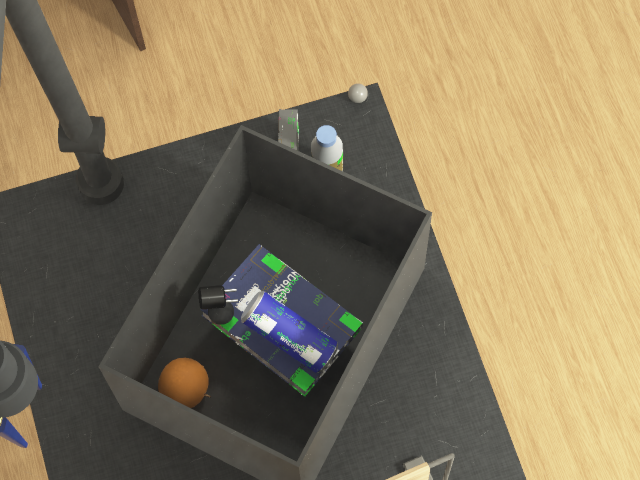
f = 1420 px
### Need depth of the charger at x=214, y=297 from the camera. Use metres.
1.98 metres

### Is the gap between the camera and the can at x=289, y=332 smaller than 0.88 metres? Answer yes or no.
no

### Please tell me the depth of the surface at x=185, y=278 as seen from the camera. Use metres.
2.08 metres

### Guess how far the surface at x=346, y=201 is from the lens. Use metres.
2.07 metres

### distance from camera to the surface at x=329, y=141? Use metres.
2.10 metres

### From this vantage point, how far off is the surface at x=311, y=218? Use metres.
2.20 metres

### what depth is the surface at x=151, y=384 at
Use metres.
2.11 metres

